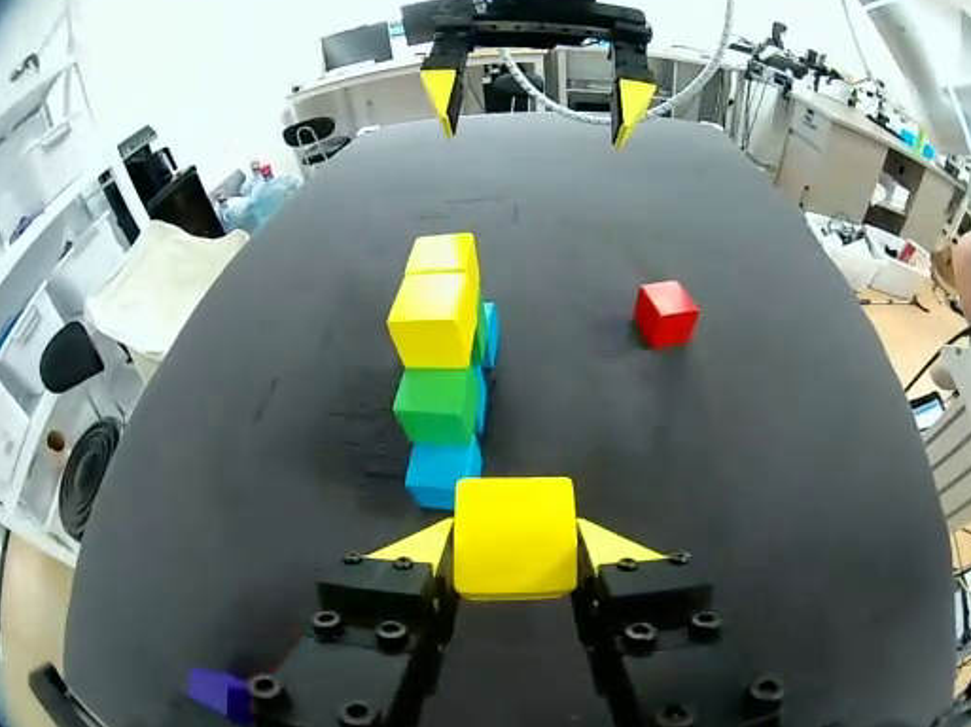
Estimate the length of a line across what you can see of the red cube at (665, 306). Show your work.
Actual size ≈ 4.1 cm
Edges: (661, 283), (672, 345)
Apparent size = √((672 − 661)² + (345 − 283)²) = 63 px
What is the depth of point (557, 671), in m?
0.142
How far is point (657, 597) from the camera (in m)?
0.065
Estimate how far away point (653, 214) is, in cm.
36.2
